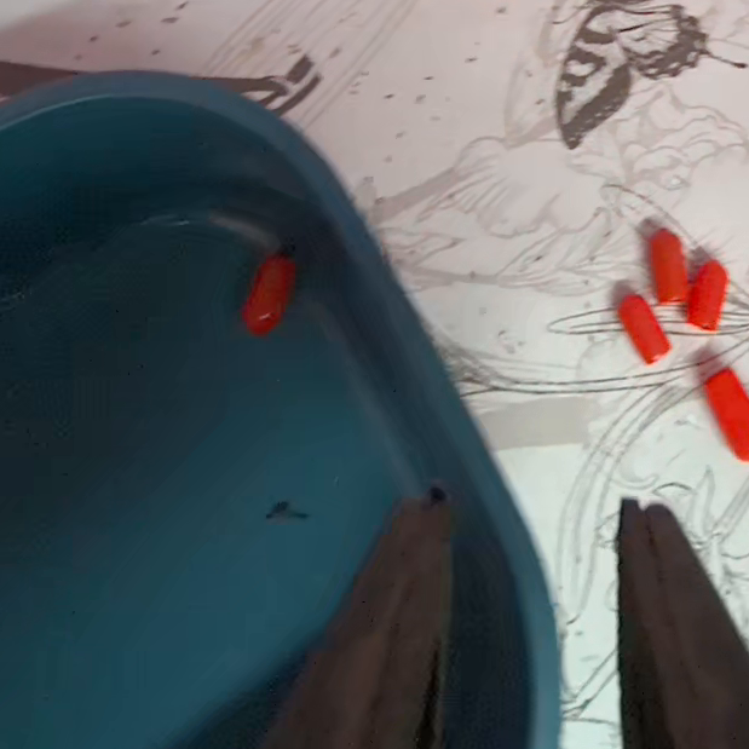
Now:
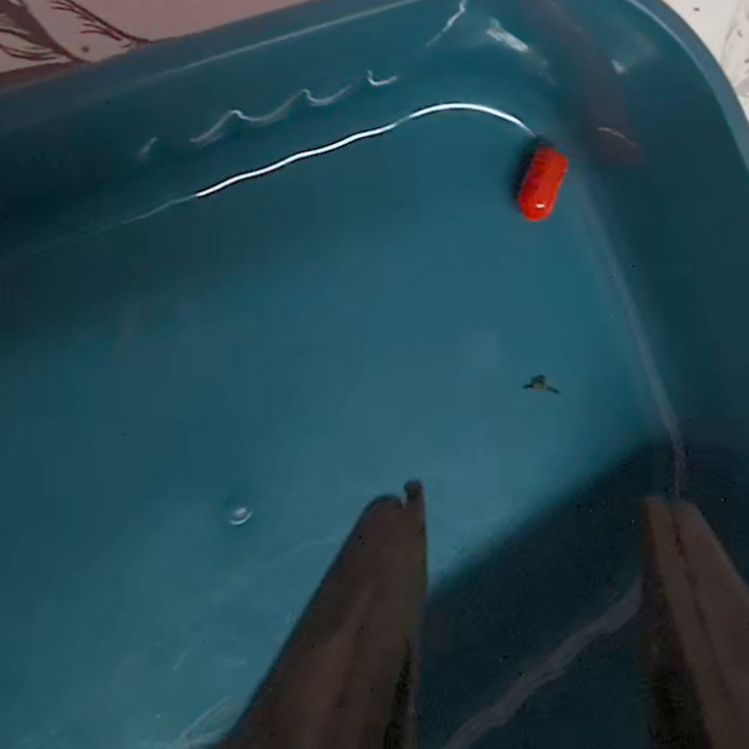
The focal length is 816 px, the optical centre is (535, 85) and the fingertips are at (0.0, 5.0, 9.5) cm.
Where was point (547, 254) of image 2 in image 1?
[284, 367]
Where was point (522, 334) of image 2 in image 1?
[258, 462]
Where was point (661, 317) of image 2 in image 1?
[412, 416]
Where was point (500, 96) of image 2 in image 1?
[208, 207]
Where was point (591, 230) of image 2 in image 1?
[332, 327]
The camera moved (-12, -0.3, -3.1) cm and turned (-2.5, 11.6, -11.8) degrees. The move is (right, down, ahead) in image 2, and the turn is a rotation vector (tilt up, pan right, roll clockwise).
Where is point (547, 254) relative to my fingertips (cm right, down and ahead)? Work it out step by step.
In image 1: (284, 367)
Lens distortion: small
Corrected for the turn = (284, 367) rotated by (2.5, -11.6, 11.8) degrees = (39, 273)
Disparity in x = 39 - 547 = -508 px
Pixels from centre = 39 - 535 = -496 px
Depth = (focal length · move right - pixels from centre · move ahead) / disparity = (816 · (-12) - (-496) · (-3.1)) / (-508) = (-9792 - 1537.6) / (-508) = -11329.6 / (-508) = 22.3 cm
Right of the camera ≈ 0.3 cm
Down from the camera ≈ 4.3 cm
Offset = (right, down, depth) - fingertips = (0.3, 4.3, 22.3) - (0.0, 5.0, 9.5) = (0.3, -0.7, 12.8) cm
Between the fingers? no
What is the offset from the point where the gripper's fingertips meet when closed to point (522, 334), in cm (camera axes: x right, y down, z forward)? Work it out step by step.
In image 1: (258, 462)
Lens distortion: small
Corrected for the turn = (258, 462) rotated by (2.5, -11.6, 11.8) degrees = (-12, 370)
Disparity in x = -12 - 522 = -534 px
Pixels from centre = -12 - 535 = -547 px
Depth = (focal length · move right - pixels from centre · move ahead) / disparity = (816 · (-12) - (-547) · (-3.1)) / (-534) = (-9792 - 1695.7) / (-534) = -11487.7 / (-534) = 21.5 cm
Right of the camera ≈ -0.3 cm
Down from the camera ≈ 6.2 cm
Offset = (right, down, depth) - fingertips = (-0.3, 6.2, 21.5) - (0.0, 5.0, 9.5) = (-0.3, 1.2, 12.0) cm
Between the fingers? no
